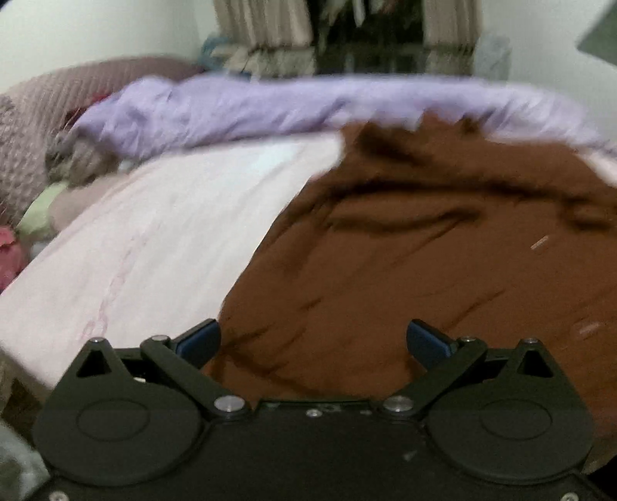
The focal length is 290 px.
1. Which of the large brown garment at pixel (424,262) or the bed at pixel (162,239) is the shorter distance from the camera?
large brown garment
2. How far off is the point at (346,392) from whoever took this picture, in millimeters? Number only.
148
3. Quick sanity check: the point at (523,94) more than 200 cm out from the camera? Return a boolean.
False
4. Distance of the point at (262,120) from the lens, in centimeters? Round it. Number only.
64
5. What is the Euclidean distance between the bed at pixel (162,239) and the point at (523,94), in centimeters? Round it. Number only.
112
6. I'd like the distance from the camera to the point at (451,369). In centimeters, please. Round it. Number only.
7
